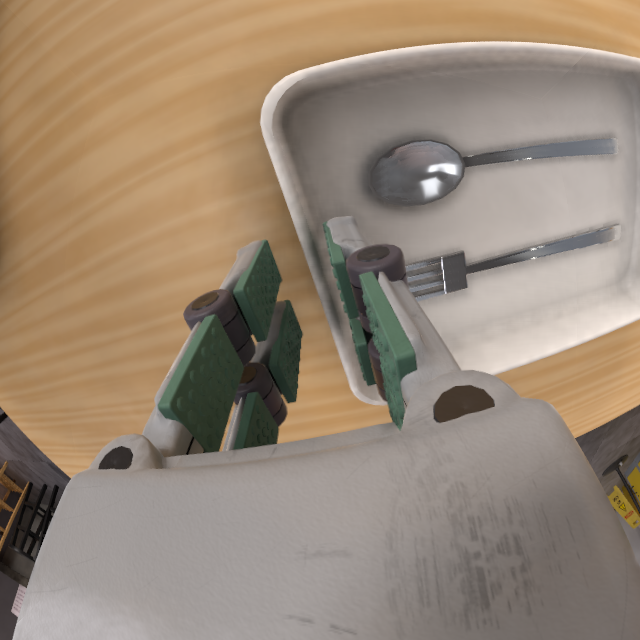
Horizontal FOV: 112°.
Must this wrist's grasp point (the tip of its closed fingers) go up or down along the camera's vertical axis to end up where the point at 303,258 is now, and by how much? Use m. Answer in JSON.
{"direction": "up", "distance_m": 0.026}

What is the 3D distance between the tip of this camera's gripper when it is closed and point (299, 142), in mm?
76

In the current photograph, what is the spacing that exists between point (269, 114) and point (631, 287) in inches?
10.64

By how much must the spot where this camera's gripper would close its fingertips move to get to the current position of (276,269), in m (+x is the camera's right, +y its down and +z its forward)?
(-0.015, -0.014, 0.006)

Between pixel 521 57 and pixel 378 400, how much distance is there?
192 millimetres

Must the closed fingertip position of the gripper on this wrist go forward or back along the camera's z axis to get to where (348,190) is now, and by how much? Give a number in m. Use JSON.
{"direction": "forward", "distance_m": 0.021}

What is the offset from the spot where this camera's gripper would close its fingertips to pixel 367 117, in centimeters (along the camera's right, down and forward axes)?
(2.5, -8.6, 0.1)

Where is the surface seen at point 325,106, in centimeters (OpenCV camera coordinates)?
(0.3, -9.7, 12.8)

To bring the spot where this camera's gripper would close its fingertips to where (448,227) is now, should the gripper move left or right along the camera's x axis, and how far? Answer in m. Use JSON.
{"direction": "right", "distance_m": 0.071}

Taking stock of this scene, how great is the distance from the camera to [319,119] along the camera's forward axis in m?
0.13

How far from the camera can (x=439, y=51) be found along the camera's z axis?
8.6 cm

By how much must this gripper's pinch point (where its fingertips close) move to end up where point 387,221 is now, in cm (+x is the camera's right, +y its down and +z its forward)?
(3.7, -4.3, 2.9)

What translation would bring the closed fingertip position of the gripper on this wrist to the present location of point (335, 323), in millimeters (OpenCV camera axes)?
(10, 9, 20)

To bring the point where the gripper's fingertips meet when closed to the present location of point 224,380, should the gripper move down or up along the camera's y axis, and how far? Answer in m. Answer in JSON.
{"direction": "down", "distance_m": 0.023}

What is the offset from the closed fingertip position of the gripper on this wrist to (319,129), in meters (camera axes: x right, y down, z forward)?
(0.003, -0.081, 0.005)

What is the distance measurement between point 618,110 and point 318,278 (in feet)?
0.71

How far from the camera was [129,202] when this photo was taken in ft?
0.50

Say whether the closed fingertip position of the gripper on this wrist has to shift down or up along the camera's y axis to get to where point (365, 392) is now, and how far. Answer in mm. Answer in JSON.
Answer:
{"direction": "down", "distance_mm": 47}

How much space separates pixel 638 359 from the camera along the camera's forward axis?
228mm

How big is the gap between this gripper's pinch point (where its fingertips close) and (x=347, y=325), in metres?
0.06
